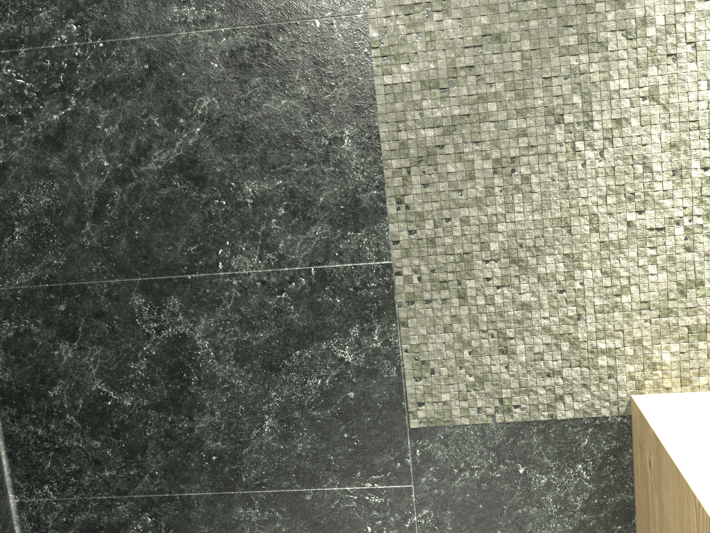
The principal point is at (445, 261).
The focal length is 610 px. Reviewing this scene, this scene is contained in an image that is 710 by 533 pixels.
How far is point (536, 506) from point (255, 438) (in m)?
0.70

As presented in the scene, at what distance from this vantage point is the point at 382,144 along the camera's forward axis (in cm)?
136

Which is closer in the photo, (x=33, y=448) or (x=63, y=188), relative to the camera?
(x=63, y=188)

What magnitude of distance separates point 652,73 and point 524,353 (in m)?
0.68

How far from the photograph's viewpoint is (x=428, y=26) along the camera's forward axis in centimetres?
132

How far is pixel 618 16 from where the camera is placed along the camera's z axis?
1.29m

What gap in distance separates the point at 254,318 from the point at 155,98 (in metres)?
0.55

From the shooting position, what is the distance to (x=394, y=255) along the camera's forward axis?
54.8 inches

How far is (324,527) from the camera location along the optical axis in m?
1.50

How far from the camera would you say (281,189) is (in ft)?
4.58

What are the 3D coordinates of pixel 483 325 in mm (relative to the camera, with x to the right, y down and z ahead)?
(87, 148, 1403)

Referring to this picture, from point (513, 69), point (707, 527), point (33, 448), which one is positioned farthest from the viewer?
point (33, 448)

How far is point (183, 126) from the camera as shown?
54.8 inches

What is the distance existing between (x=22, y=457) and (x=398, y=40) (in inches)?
54.9

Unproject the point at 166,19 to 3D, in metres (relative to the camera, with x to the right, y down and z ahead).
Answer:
(-0.63, -0.54, 1.36)

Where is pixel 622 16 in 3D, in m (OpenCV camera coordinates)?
(0.38, -0.52, 1.29)

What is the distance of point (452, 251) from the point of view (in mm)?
1382

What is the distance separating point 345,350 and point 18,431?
873mm

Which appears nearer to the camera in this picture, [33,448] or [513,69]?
[513,69]

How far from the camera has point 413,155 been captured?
136 cm

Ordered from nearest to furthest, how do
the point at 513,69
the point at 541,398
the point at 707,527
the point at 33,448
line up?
the point at 707,527, the point at 513,69, the point at 541,398, the point at 33,448

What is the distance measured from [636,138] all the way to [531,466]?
0.79 m

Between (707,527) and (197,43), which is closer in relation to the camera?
(707,527)
